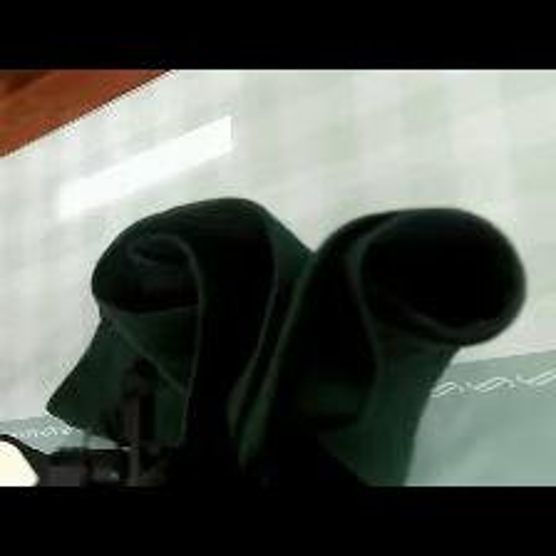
Estimate how far from the lens the point at [430, 88] is. 48.1 cm or so.
Looking at this photo, what's the depth of the point at [227, 194]? It's roughly 57.5 cm from the lens.
Where along the depth axis is the point at [244, 95], counting from the camera? Close to 58.8 cm.
Is the point at [527, 222] nearer than 20 cm to the camera or not? True or false? false
If you measured from the camera, how much farther would the point at [142, 125] be than the point at [552, 368]? Depth difference is 26.8 cm.
Camera distance of the point at [65, 351]? 65.7 cm or so.
From the point at [227, 194], how far is the point at [244, 95]? That's roughly 10.8 cm.
Based on this photo, what's the distance between the point at [552, 368] and the point at [142, 125]? It comes to 49.4 cm.
